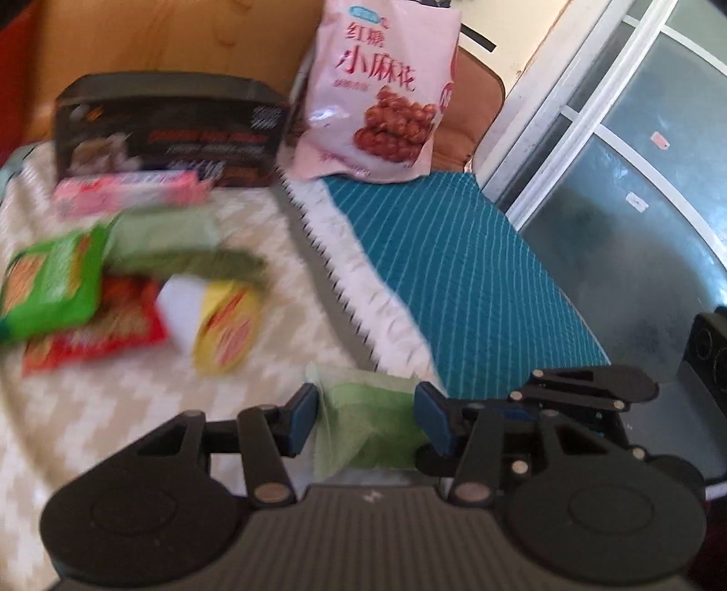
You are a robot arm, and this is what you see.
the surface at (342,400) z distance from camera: 145 millimeters
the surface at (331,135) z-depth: 311 millimeters
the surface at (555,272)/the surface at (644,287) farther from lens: the surface at (555,272)
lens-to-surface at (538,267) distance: 433 millimeters
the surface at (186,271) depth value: 155 millimeters
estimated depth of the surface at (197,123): 205 millimeters
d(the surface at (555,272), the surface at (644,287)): 177 millimeters
